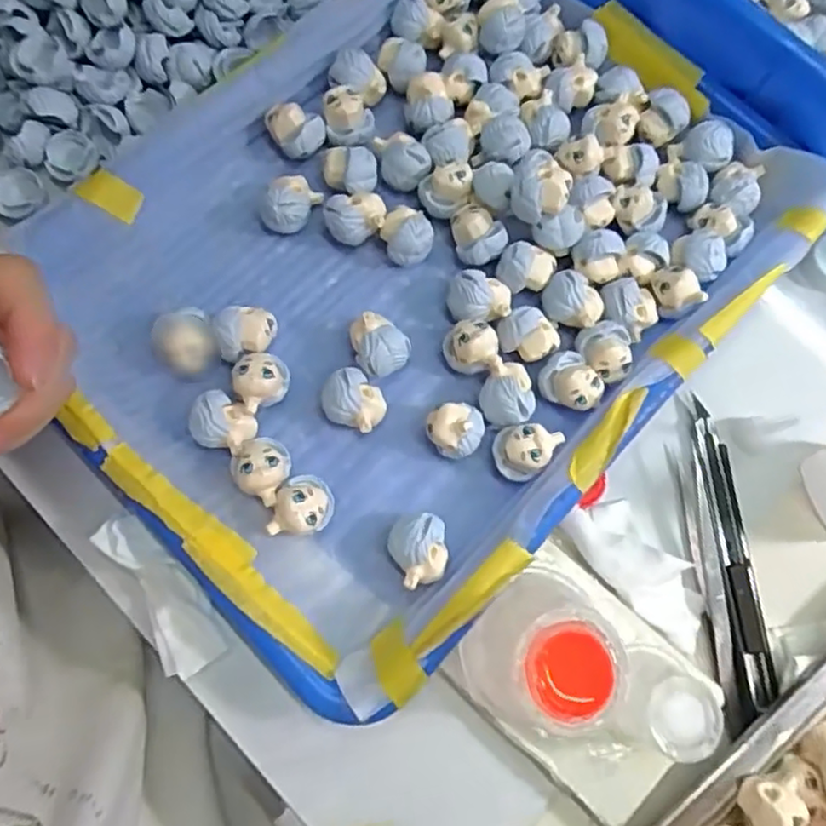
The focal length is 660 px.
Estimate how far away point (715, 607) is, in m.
0.28
